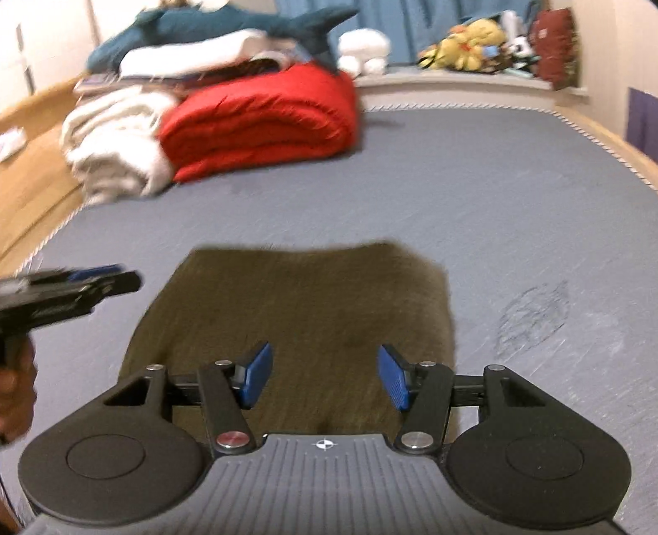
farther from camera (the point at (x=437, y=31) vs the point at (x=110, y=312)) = the point at (x=437, y=31)
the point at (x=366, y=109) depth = 116.5cm
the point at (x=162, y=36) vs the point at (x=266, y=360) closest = the point at (x=266, y=360)
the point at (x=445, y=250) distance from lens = 43.2cm
